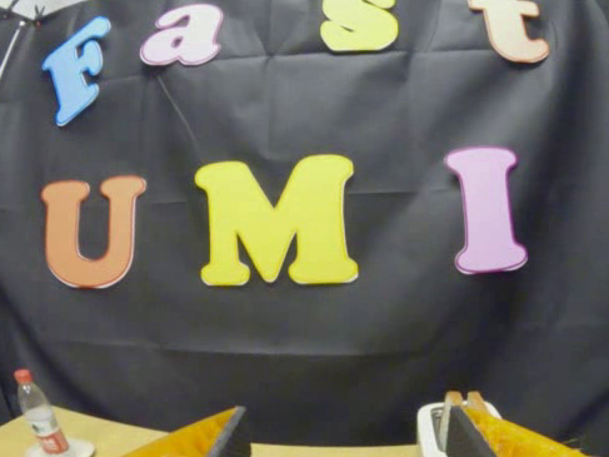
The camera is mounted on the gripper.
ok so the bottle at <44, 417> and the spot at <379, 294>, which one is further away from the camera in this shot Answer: the spot at <379, 294>
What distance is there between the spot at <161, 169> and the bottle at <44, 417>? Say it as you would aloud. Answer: six hundred seventy-seven millimetres
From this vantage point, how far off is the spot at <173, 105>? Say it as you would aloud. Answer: nine hundred twenty-nine millimetres
